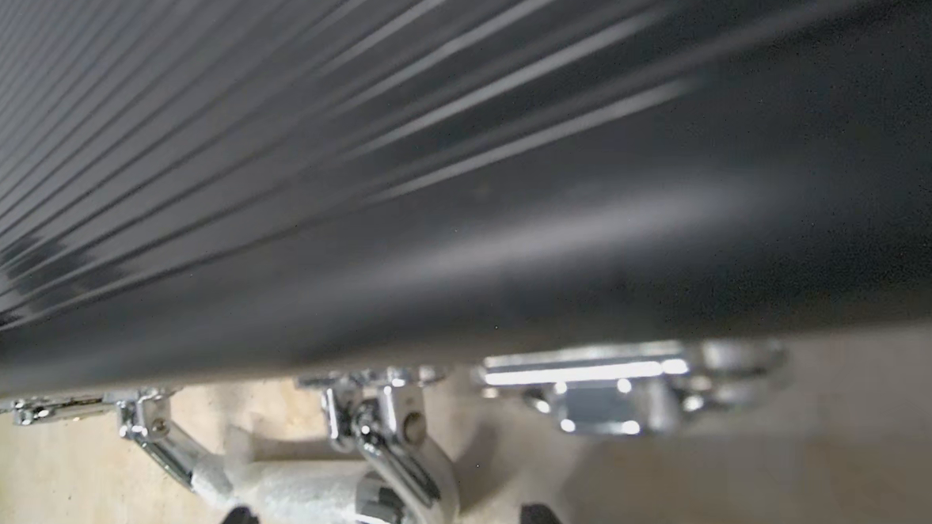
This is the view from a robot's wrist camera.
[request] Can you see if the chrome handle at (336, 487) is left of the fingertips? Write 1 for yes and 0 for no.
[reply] 1
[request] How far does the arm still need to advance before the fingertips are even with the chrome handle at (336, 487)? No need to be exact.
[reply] Approx. 2 cm
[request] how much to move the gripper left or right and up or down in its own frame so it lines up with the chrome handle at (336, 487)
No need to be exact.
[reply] Left: 1 cm, down: 2 cm
